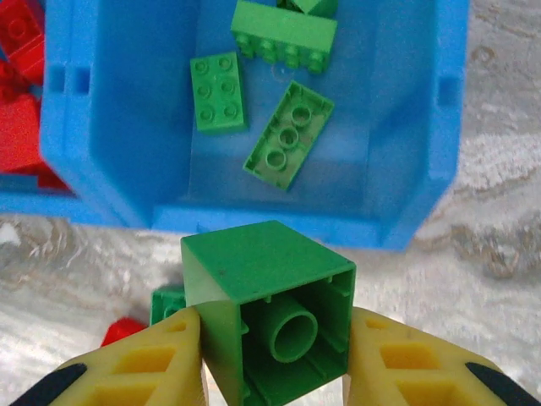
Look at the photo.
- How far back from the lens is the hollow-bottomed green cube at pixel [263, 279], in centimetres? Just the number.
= 7.4
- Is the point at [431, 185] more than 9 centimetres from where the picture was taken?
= yes
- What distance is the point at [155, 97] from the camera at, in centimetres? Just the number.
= 17.7
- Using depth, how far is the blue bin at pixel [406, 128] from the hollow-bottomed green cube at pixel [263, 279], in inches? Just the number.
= 4.4
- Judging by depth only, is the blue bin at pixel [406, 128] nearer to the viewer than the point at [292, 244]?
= no
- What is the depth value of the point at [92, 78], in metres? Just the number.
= 0.131
